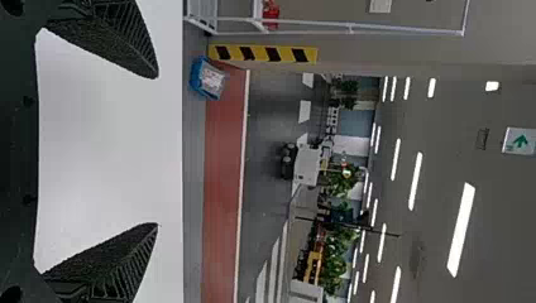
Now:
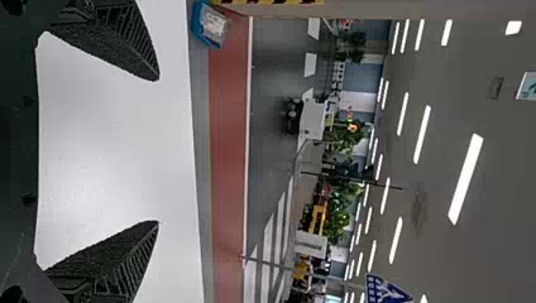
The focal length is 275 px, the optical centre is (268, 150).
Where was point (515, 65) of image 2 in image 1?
[497, 118]
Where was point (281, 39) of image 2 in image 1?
[276, 89]
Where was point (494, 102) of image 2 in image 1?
[483, 153]
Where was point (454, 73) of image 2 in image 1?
[442, 123]
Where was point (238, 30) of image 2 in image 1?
[235, 83]
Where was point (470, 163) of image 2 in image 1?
[465, 212]
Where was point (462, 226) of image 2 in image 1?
[461, 279]
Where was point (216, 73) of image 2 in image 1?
[213, 123]
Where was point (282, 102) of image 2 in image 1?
[277, 148]
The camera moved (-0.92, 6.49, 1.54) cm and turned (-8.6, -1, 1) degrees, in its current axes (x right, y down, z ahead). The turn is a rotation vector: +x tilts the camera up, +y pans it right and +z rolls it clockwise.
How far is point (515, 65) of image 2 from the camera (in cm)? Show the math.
Match in image 1: (497, 118)
Lens distortion: small
Without the rotation = (497, 118) rotated by (8.6, 1, -1) degrees = (512, 70)
Shift in y = 70 - 65 = 5 px, too small to triangulate
Estimated depth ≈ 290.9 cm
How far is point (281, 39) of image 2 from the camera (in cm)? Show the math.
Match in image 1: (276, 89)
Lens distortion: small
Without the rotation = (276, 89) rotated by (8.6, 1, -1) degrees = (280, 44)
Shift in y = 44 - 39 = 5 px, too small to triangulate
Estimated depth ≈ 401.2 cm
